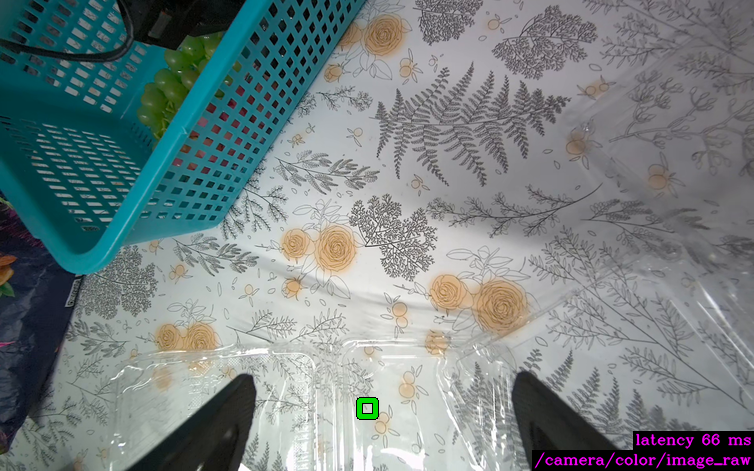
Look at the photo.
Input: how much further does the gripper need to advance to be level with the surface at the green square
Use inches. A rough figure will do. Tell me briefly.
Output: Still 3 in.
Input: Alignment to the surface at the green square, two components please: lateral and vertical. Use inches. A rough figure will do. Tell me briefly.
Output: 0 in left and 5 in down should do it.
